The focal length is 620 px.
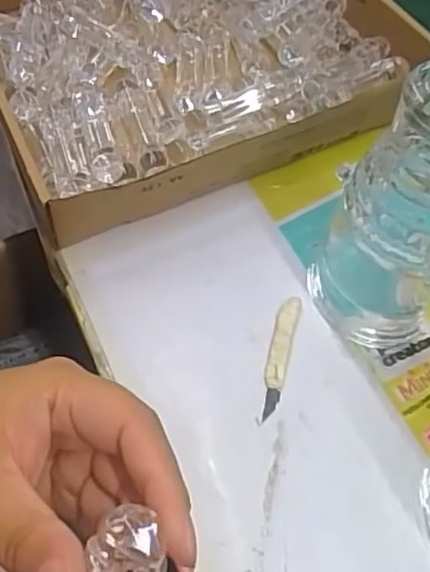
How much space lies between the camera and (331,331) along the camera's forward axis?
0.406 meters

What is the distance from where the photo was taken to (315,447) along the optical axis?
14.70 inches

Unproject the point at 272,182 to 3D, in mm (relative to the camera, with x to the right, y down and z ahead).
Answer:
(42, -77, 457)

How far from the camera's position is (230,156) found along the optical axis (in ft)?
1.344

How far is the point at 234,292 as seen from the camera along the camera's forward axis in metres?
0.413

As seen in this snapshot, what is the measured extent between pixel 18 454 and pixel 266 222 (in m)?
0.269

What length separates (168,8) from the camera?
50.6 centimetres

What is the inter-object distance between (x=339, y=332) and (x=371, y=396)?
4.1 cm

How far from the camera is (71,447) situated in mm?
230

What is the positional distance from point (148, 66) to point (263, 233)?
17.0 cm

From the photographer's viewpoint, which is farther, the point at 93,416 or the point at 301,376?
the point at 301,376

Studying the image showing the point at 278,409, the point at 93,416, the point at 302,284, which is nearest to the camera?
the point at 93,416

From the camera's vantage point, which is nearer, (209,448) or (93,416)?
(93,416)

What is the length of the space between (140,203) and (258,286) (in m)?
0.095

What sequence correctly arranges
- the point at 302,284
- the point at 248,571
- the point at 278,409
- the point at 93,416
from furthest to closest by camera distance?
the point at 302,284
the point at 278,409
the point at 248,571
the point at 93,416

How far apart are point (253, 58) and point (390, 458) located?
0.997 feet

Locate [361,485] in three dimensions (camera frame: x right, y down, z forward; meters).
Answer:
(0.077, 0.104, 0.366)

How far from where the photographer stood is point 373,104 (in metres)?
0.448

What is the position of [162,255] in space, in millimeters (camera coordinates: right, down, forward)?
(-36, -21, 422)

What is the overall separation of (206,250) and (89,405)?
223 millimetres

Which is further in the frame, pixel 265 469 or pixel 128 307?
pixel 128 307

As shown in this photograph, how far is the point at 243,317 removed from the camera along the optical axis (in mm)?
405

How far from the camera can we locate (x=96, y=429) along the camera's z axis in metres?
0.216
